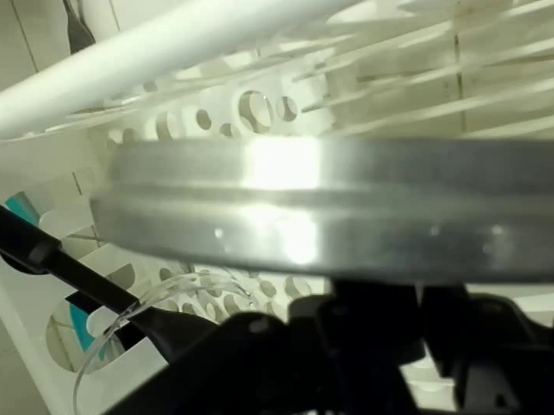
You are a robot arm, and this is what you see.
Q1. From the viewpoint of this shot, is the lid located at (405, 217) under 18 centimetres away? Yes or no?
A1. yes

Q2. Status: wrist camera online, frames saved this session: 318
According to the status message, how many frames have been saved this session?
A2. The status message says 318 frames have been saved this session.

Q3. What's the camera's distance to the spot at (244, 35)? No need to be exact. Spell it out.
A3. seventeen centimetres

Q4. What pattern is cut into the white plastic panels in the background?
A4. Round holes of different sizes

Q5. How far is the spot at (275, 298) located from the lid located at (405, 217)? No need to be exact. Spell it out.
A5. twenty-nine centimetres

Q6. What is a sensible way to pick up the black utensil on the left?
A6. Grip it by its handle

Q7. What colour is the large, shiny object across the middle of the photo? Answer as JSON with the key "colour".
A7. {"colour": "silver"}

